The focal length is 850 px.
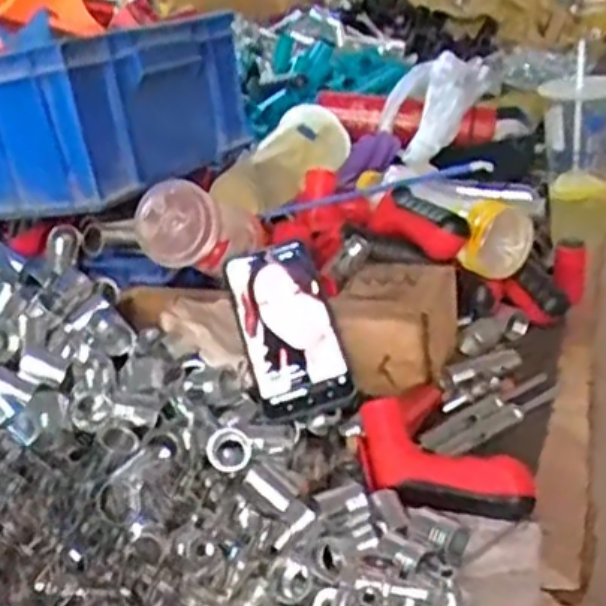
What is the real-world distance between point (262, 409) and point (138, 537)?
0.195 metres

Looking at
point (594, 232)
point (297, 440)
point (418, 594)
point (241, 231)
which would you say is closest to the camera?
point (418, 594)

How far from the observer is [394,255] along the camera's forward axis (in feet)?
2.547

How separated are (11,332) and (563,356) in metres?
0.463

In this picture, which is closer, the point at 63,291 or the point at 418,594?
the point at 418,594

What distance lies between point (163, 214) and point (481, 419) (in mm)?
300

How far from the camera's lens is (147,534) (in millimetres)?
472

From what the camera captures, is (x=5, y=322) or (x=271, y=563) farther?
(x=5, y=322)

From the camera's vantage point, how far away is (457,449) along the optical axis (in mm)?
648

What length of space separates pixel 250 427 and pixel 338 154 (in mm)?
372

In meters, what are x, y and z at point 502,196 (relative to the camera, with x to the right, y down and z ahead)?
(0.225, -0.120, 0.971)

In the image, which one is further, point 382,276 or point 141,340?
point 382,276

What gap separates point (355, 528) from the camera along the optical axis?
55.9cm

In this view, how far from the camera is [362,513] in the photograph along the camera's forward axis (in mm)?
561

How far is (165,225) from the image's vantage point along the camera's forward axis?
0.674 m

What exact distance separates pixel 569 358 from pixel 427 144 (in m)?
0.307

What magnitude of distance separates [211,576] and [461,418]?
271 mm

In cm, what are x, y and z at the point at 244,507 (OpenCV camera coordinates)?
(-3.9, 13.7, 56.1)

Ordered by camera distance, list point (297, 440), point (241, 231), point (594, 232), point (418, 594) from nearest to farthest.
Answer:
1. point (418, 594)
2. point (297, 440)
3. point (241, 231)
4. point (594, 232)

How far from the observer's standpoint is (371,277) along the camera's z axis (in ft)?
2.498

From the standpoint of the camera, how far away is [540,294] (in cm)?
78.4

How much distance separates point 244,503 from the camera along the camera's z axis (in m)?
0.564

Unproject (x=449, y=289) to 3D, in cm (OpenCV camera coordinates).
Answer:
(13.2, -1.2, 76.9)
